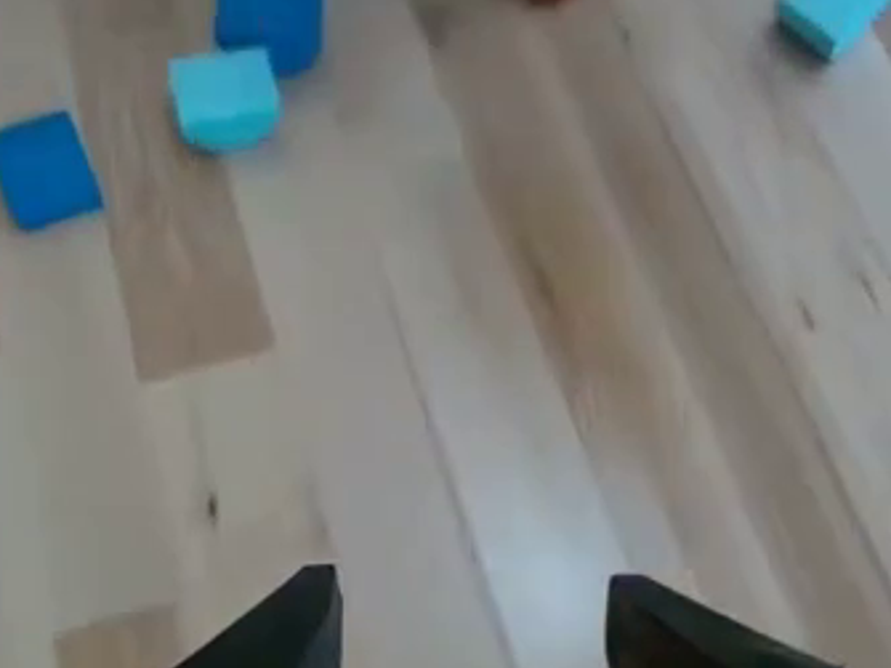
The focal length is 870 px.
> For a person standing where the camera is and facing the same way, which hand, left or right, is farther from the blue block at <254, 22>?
right
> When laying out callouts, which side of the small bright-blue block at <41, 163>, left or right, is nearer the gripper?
right
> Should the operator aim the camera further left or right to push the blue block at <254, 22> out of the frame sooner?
right
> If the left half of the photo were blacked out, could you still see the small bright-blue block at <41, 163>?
no
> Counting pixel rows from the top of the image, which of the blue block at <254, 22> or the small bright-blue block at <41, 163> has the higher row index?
the small bright-blue block
